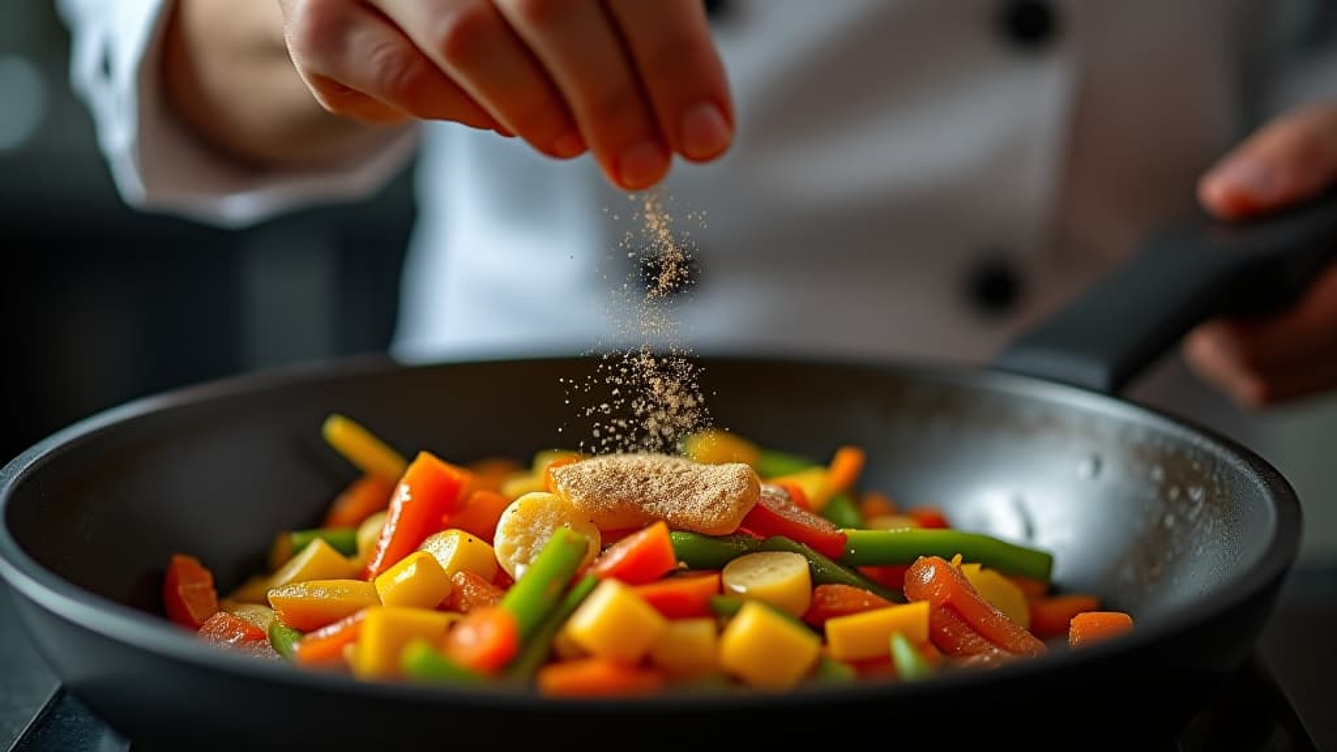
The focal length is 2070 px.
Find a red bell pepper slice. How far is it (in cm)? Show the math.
Position in the image: (415, 511)
Edges: (370, 579), (448, 464)
Apparent span = √((448 − 370)² + (579 − 464)²) = 139 px
Real span ≈ 3.7 cm
Depth = focal length × real span ÷ apparent span = 2070 × 3.7 ÷ 139 = 55.1 cm
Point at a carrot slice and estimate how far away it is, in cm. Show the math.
Position in the image: (966, 605)
Edges: (910, 565), (1041, 653)
Apparent span = √((1041 − 910)² + (653 − 565)²) = 158 px
Real span ≈ 3.9 cm
Depth = focal length × real span ÷ apparent span = 2070 × 3.9 ÷ 158 = 51.1 cm
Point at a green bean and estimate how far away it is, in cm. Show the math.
Position in the image: (944, 547)
Edges: (845, 542), (1051, 558)
Apparent span = √((1051 − 845)² + (558 − 542)²) = 207 px
Real span ≈ 5.5 cm
Depth = focal length × real span ÷ apparent span = 2070 × 5.5 ÷ 207 = 55.0 cm
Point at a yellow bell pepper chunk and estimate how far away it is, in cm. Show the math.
Position in the image: (320, 601)
Edges: (272, 606), (375, 594)
Apparent span = √((375 − 272)² + (606 − 594)²) = 104 px
Real span ≈ 2.6 cm
Depth = focal length × real span ÷ apparent span = 2070 × 2.6 ÷ 104 = 51.8 cm
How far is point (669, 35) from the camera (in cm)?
45.3
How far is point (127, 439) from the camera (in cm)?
57.0
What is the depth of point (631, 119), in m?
0.463
